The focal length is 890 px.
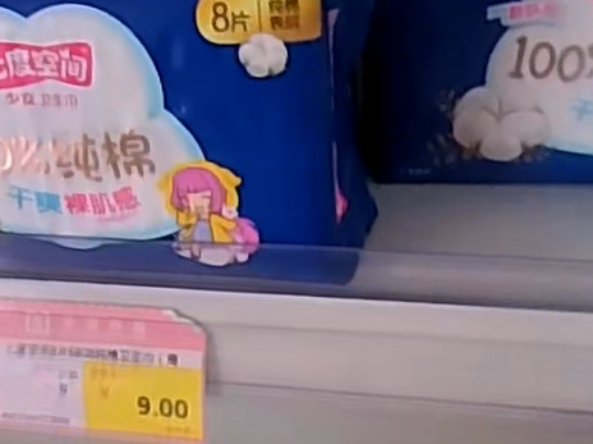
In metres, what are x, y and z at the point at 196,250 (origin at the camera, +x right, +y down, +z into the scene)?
(-0.026, 0.007, 0.229)

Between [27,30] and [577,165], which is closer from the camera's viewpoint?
[27,30]

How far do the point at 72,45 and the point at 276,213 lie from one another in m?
0.06

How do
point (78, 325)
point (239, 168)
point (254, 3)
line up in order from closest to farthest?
point (254, 3), point (239, 168), point (78, 325)

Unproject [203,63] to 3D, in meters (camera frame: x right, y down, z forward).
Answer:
(-0.021, -0.036, 0.200)

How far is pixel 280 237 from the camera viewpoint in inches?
8.83

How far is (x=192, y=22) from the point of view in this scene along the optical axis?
196mm

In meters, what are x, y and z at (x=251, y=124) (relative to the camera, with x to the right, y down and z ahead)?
(-0.010, -0.022, 0.205)

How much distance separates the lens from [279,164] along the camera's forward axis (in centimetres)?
21.1

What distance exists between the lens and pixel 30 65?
0.21 meters

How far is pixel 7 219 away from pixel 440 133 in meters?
0.13

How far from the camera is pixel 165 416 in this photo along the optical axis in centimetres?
24.4

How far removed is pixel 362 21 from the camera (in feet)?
0.74

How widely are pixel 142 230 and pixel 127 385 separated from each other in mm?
48

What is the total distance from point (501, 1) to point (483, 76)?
0.071 ft

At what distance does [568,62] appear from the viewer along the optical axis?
25.1cm

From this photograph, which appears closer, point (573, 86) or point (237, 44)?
point (237, 44)

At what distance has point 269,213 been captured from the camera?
21.9 centimetres

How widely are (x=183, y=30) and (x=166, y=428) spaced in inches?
4.34

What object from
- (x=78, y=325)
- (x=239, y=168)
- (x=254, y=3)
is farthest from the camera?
(x=78, y=325)

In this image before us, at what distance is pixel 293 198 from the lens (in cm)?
21.7

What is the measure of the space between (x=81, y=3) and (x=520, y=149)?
0.443 ft

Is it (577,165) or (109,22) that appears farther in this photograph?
(577,165)
